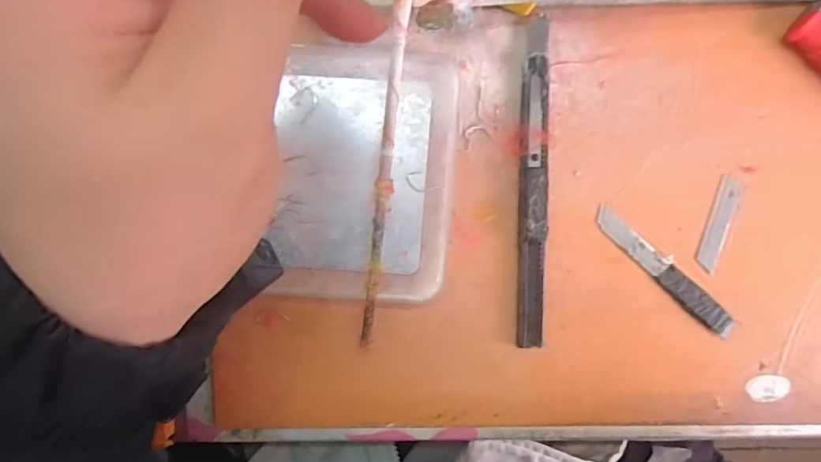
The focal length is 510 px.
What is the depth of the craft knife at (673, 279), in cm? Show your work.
Edges: (596, 212), (730, 332)
Actual size across the view ≈ 8.1 cm
Size in pixels = √((730 - 596)² + (332 - 212)²) = 180 px
Depth = focal length · actual size / size in pixels = 510 · 8.1 / 180 = 22.9 cm
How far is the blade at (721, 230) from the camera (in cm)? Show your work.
Edges: (734, 177), (703, 270)
Actual size across the view ≈ 4.4 cm
Size in pixels = √((734 - 703)² + (270 - 177)²) = 98 px
Depth = focal length · actual size / size in pixels = 510 · 4.4 / 98 = 22.9 cm
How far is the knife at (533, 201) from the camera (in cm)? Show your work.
Edges: (537, 18), (531, 348)
Actual size across the view ≈ 14.6 cm
Size in pixels = √((537 - 531)² + (348 - 18)²) = 330 px
Depth = focal length · actual size / size in pixels = 510 · 14.6 / 330 = 22.6 cm
